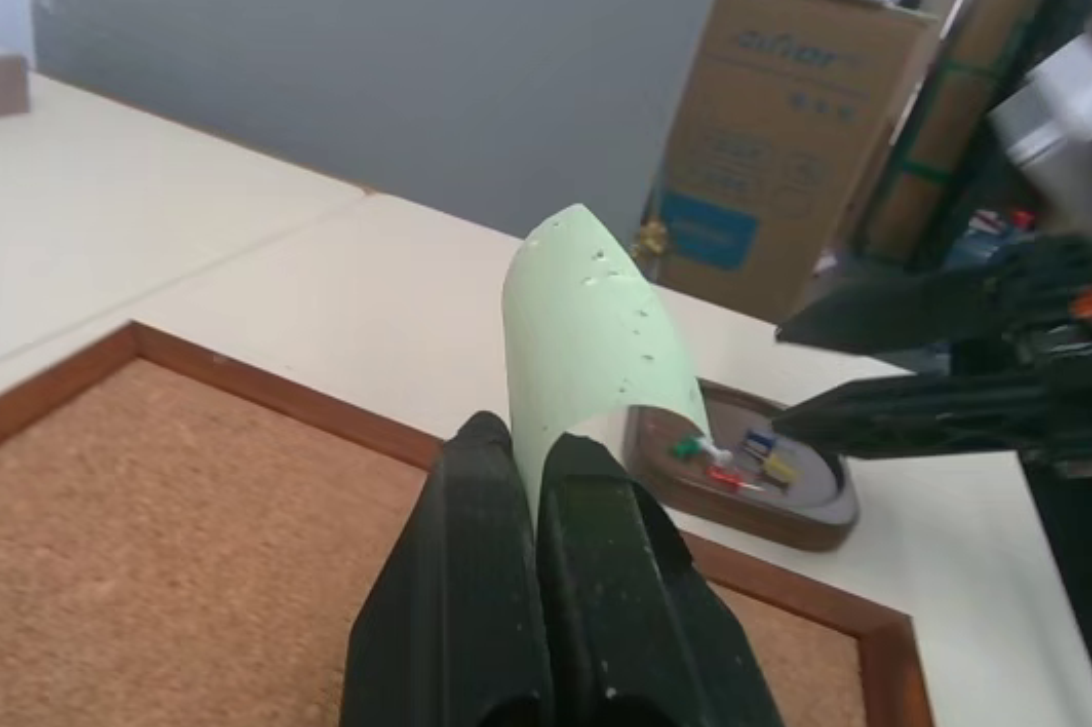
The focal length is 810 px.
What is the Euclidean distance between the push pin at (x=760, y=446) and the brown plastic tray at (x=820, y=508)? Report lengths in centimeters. Somewhere around 4 centimeters.
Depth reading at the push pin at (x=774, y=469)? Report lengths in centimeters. Its depth is about 32 centimeters.
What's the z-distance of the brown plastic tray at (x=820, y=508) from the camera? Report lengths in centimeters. 30 centimeters.
